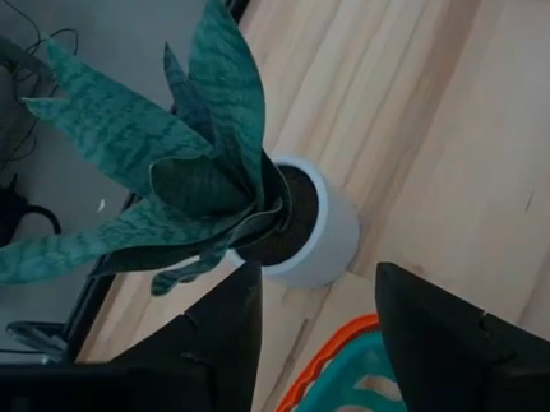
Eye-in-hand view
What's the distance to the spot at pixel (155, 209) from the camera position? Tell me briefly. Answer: 9.7 inches from the camera.
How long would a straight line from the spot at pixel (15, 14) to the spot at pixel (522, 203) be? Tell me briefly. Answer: About 148.7 inches apart.
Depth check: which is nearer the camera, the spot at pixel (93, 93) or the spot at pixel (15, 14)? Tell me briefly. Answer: Going with the spot at pixel (93, 93).
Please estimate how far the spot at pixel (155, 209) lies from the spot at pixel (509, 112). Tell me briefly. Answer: My estimate is 11.0 inches.
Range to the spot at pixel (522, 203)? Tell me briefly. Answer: Estimated at 11.7 inches.
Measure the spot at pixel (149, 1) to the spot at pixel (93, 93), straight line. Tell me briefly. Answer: I'd say 94.4 inches.
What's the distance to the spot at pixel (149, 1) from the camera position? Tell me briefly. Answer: I'd say 90.0 inches.
